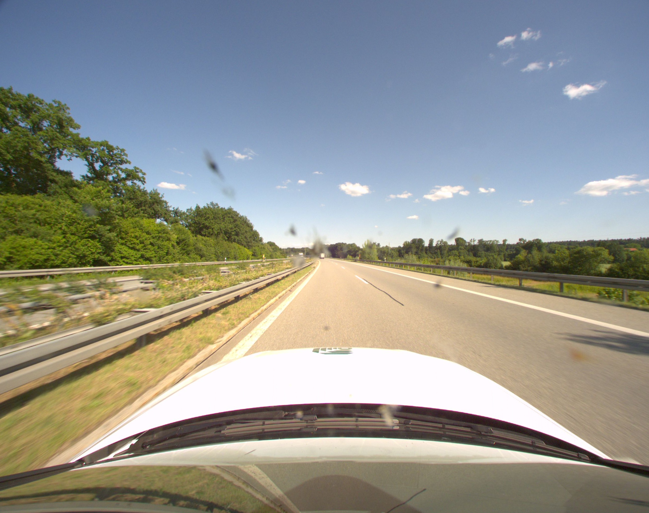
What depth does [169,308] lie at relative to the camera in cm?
380

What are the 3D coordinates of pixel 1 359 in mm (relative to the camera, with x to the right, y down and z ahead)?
(-2510, 787, 1859)

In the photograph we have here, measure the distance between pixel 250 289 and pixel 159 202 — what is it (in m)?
43.8

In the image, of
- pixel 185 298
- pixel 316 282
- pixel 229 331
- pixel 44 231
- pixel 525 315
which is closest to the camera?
pixel 185 298

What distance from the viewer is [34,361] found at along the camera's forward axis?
2119 mm

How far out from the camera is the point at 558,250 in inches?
2582

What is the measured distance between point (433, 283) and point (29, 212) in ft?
83.0

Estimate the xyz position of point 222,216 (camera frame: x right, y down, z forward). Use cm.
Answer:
(-2821, -1016, 6432)

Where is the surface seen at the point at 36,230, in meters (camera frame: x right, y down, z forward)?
(-21.17, -1.75, 17.59)

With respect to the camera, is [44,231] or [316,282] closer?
[316,282]

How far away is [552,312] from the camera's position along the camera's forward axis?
6.12m

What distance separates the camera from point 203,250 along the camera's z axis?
35.2 m

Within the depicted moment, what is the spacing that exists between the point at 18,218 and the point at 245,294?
60.0ft

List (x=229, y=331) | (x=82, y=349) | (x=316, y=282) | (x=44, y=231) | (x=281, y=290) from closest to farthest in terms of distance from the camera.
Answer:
(x=82, y=349)
(x=229, y=331)
(x=281, y=290)
(x=316, y=282)
(x=44, y=231)

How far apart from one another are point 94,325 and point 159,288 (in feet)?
7.29

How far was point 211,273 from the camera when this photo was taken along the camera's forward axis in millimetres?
8172

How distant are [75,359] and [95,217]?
72.4 feet

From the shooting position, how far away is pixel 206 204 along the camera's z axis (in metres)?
61.7

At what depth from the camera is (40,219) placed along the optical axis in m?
16.5

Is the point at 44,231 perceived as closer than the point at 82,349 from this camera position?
No

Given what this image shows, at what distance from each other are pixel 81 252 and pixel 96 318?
20213mm

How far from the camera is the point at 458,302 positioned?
769 centimetres

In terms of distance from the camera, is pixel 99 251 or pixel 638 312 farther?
pixel 99 251
